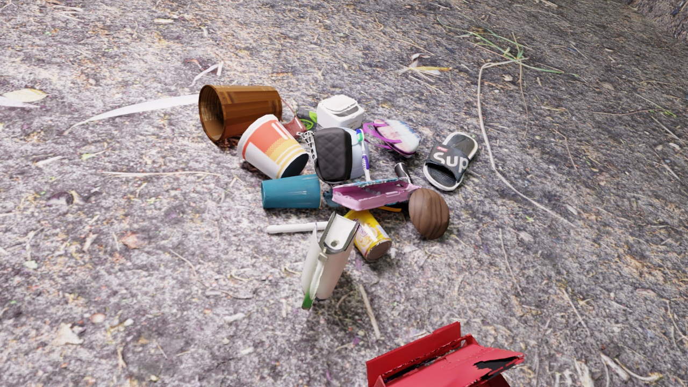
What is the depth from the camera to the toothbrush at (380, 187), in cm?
116.8
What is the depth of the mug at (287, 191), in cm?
106.9
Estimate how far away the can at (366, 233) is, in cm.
103.2
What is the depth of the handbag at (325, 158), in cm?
108.6
